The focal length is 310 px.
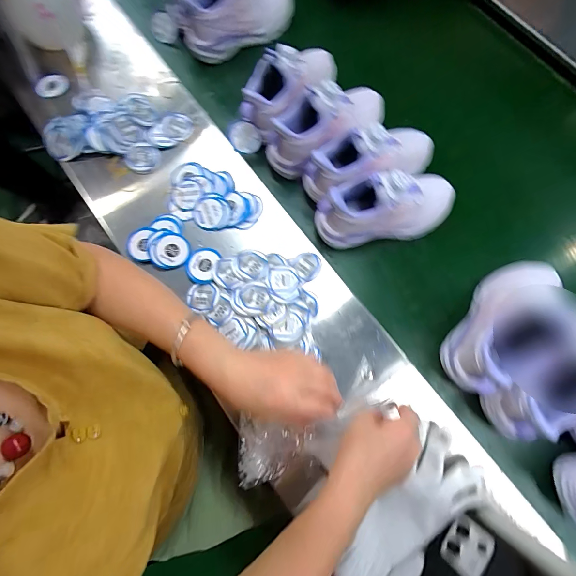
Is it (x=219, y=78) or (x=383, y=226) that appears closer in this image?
(x=383, y=226)

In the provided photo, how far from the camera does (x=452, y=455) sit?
419 millimetres

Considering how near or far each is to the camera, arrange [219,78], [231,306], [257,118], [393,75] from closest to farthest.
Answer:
1. [231,306]
2. [257,118]
3. [219,78]
4. [393,75]

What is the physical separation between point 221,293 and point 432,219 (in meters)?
0.336

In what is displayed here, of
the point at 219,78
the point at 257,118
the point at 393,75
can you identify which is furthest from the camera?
the point at 393,75

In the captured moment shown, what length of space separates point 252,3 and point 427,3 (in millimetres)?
361

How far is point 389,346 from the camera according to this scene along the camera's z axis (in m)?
0.434

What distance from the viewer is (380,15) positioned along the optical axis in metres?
0.637

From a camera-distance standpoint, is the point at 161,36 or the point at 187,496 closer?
the point at 187,496

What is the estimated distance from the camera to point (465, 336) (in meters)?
0.415

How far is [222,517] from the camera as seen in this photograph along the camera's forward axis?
51.9 cm

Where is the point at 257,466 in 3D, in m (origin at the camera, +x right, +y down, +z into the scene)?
(-0.037, 0.211, 0.367)

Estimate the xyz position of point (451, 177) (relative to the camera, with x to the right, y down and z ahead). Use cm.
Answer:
(27.7, -18.6, 52.8)

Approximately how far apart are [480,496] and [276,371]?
11.30 inches

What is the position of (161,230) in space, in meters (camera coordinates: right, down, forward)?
(-0.185, -0.084, 0.450)

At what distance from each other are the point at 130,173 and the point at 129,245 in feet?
0.442

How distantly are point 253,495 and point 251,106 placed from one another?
61.6 centimetres

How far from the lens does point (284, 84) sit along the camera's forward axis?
1.488 ft

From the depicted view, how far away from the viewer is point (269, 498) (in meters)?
0.520

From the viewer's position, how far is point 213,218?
46.6 centimetres

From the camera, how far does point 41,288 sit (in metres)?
0.262

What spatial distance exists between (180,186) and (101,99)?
0.196 meters

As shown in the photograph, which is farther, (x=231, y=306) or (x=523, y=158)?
(x=523, y=158)
